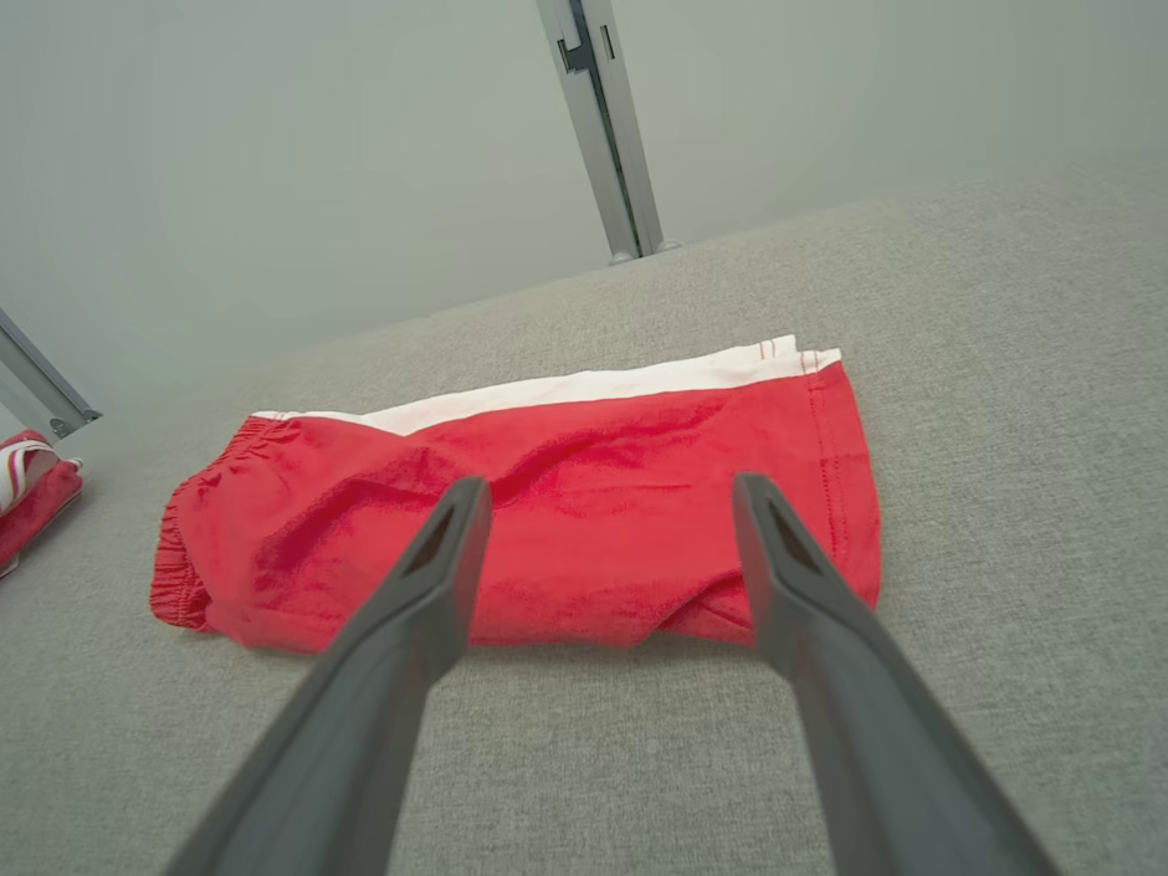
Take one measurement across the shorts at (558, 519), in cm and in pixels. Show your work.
Physical span ≈ 31.8 cm
Edge pixels: (153, 579), (873, 474)
Span in pixels = √((873 − 153)² + (579 − 474)²) = 728 px
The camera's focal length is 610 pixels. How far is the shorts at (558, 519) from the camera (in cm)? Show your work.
Depth = focal length × physical span / span in pixels = 610 × 31.8 / 728 = 26.6 cm
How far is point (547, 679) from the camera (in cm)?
22.1
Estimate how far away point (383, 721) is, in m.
0.066
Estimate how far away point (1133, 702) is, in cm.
16.6
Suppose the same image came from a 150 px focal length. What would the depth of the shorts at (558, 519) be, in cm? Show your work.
Depth = focal length × physical span / span in pixels = 150 × 31.8 / 728 = 6.6 cm
